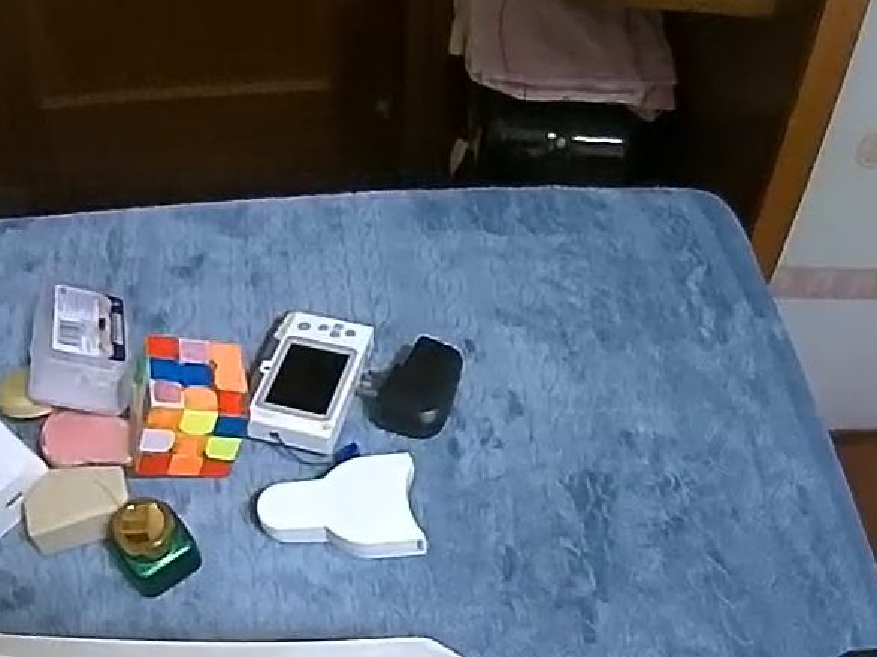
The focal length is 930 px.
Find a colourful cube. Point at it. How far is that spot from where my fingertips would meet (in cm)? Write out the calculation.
Where the fingertips would meet: at (442, 647), depth ≈ 12.9 cm
Colourful cube: at (190, 383), depth ≈ 47.4 cm
Forward = object depth − fingertip depth = 47.4 − 12.9 = 34.5 cm
Right of the fingertips ≈ -12.9 cm
Down from the fingertips ≈ -4.2 cm
Distance = √(forward² + right² + down²) = √(34.5² + (-12.9)² + (-4.2)²) = 37.1 cm
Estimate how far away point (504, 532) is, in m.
0.491
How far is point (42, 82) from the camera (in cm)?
146.7
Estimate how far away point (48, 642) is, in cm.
35.3
